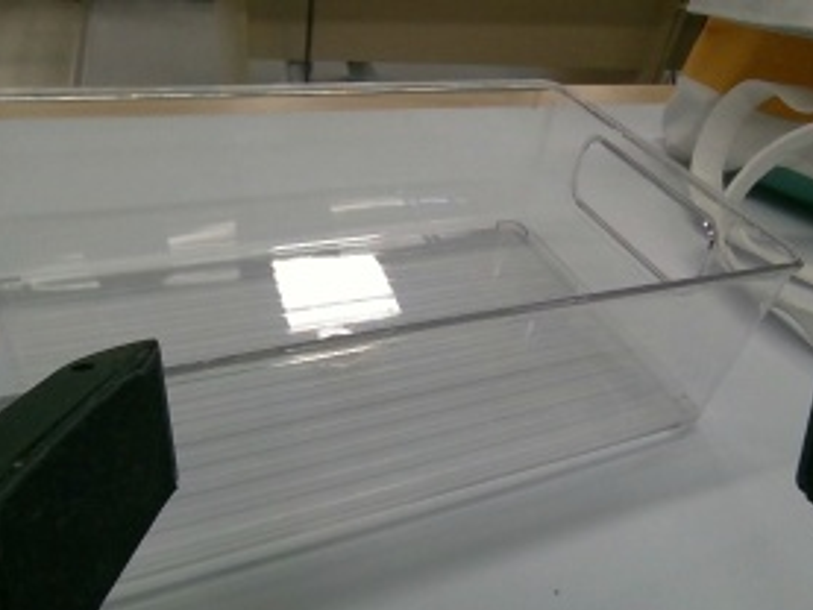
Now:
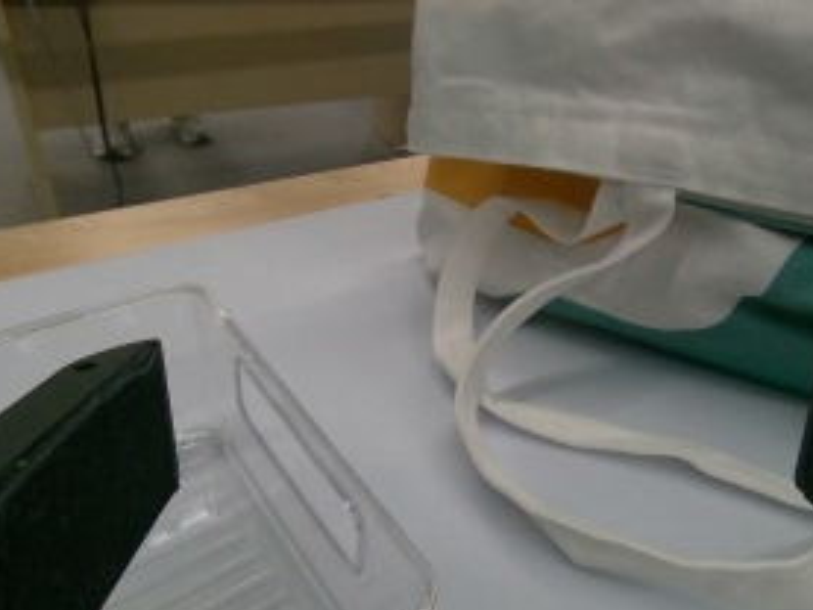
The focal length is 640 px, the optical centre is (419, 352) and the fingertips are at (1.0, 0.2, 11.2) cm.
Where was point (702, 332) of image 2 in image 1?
out of view
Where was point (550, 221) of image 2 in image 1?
[796, 100]
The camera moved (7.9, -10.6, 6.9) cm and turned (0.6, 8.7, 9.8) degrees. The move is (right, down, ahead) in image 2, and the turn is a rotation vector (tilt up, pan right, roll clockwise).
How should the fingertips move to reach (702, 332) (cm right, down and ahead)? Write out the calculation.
Match in image 1: out of view, so can't triangulate
Estimated depth: about 32.3 cm
Right of the camera = (x - centre x) * depth / focal length = (702 - 419) * 32.3 / 640 = 14.3 cm
Down from the camera = (y - centre y) * depth / focal length = (332 - 352) * 32.3 / 640 = -1.0 cm
Offset = (right, down, depth) - fingertips = (14.3, -1.0, 32.3) - (1.0, 0.2, 11.2) = (13.3, -1.2, 21.1) cm
Would the fingertips close on that exact spot? no
